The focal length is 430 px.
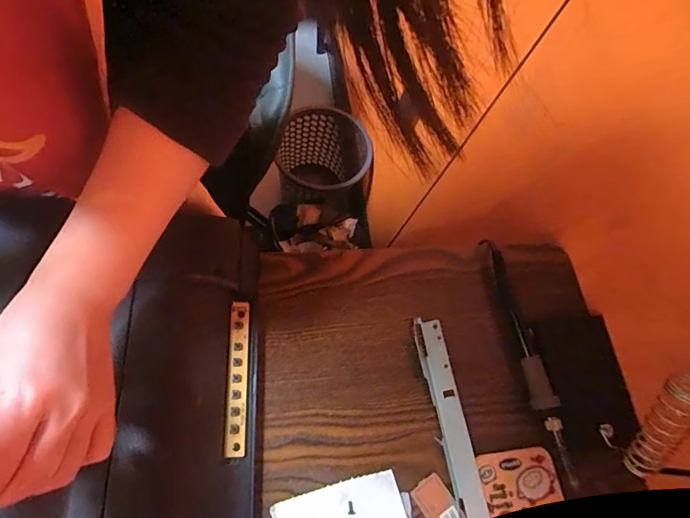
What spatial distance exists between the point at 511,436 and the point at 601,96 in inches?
13.56

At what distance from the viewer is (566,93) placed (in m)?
0.475

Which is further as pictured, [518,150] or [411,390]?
[518,150]

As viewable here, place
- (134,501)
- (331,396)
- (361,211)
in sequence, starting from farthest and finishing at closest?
1. (361,211)
2. (331,396)
3. (134,501)

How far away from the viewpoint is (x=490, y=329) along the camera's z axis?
399mm

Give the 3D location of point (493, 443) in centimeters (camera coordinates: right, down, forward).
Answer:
(12.1, 15.2, 36.6)

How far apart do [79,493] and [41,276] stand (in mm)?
148

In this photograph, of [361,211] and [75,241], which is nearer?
[75,241]

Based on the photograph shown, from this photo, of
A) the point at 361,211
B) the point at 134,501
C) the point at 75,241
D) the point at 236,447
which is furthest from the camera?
the point at 361,211

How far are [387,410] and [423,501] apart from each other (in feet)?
0.233

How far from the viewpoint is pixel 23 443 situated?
184 mm

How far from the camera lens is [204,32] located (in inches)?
8.40

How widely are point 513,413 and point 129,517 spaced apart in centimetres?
30.4

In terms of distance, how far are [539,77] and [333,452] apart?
45.1 centimetres

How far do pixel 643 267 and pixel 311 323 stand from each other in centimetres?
36.5

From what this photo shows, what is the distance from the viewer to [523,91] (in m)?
0.525

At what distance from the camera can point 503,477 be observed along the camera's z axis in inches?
13.74

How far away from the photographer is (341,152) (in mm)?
1262

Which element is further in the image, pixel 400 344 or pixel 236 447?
pixel 400 344

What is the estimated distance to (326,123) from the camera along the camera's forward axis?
1.164 metres

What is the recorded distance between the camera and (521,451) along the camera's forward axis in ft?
1.182

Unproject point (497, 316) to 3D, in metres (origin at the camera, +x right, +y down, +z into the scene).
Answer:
(0.138, 0.052, 0.404)

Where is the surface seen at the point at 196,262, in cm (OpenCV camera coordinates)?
(-12.4, 0.3, 34.5)
